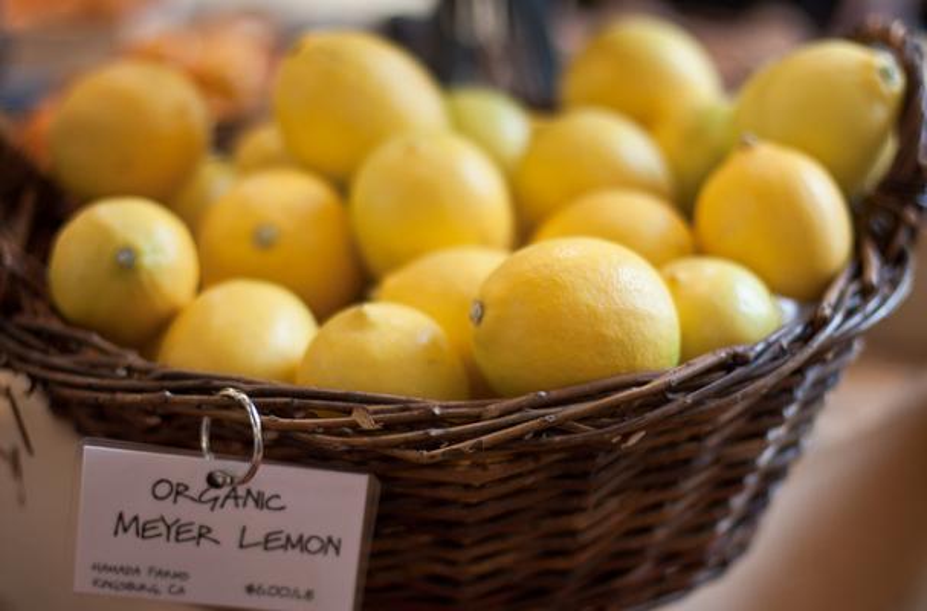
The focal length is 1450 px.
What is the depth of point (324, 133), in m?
0.688
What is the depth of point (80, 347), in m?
0.555
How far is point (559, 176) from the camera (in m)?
0.682
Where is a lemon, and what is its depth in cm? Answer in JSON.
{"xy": [571, 316], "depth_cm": 51.4}
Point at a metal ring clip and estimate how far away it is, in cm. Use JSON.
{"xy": [255, 443], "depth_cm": 48.2}
